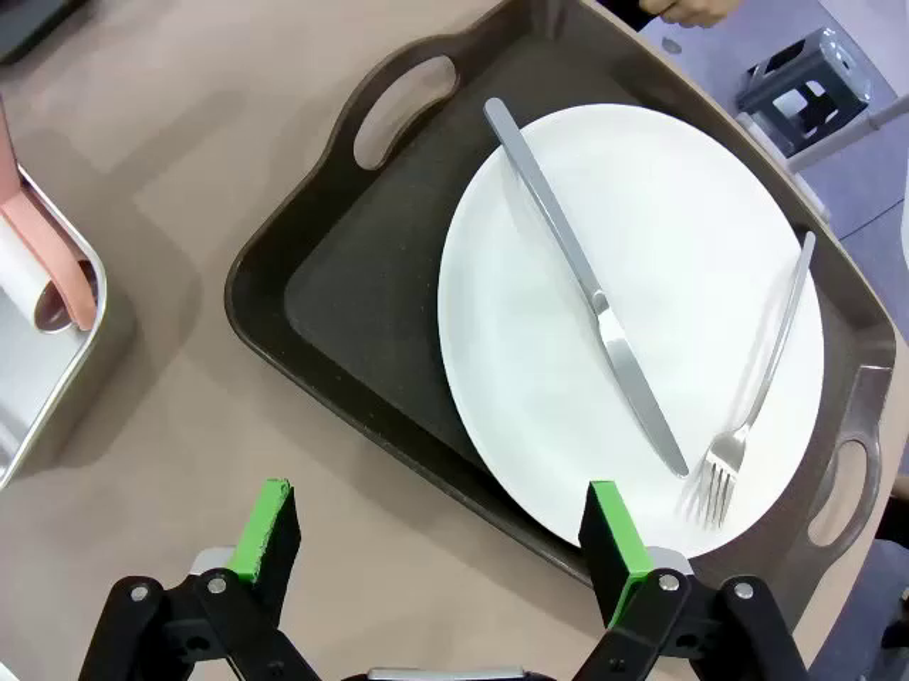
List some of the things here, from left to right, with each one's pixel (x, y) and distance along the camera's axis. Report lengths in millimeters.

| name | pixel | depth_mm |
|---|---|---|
| silver metal tray | [47, 382] | 208 |
| pink utensil | [53, 251] | 165 |
| dark brown serving tray | [335, 290] | 244 |
| silver table knife | [632, 382] | 256 |
| white plate | [693, 257] | 283 |
| silver fork | [722, 463] | 263 |
| gray plastic stool | [810, 90] | 1348 |

